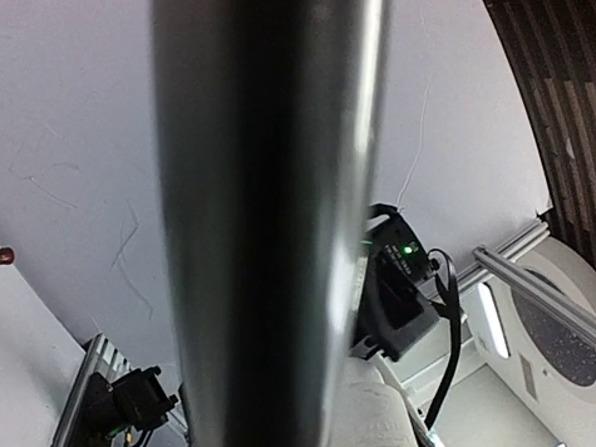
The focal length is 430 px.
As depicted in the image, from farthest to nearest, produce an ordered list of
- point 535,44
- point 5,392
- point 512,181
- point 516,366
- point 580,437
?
point 516,366, point 580,437, point 535,44, point 512,181, point 5,392

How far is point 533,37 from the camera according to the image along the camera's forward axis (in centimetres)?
188.5

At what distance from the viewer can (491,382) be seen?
494.4 centimetres

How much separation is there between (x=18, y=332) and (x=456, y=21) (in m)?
0.889

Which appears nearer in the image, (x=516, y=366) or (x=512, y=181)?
(x=512, y=181)

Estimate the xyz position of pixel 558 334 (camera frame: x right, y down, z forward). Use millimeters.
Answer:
(2057, 829, 2849)

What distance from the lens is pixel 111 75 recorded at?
60.0 centimetres

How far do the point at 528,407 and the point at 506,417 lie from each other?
31.8cm

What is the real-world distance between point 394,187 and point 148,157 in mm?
422

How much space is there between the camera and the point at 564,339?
2.804 metres

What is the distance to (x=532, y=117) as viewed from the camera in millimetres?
2318

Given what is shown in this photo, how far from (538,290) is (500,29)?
6.698ft

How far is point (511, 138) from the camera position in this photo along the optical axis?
0.769 metres

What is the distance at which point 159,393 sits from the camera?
0.539 m

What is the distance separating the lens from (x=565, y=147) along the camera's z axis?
2164mm

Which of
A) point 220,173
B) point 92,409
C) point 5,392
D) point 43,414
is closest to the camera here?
point 220,173

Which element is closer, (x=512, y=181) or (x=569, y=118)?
(x=512, y=181)

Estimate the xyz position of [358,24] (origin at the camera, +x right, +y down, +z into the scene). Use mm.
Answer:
(6, -18, 35)

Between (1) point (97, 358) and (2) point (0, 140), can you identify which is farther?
(1) point (97, 358)

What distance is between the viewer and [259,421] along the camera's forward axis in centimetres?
4.3

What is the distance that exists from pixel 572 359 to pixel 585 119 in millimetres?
1936

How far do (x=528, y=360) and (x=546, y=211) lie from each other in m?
3.654

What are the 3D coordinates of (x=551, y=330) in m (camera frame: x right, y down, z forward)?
(2.043, 0.821, 2.944)
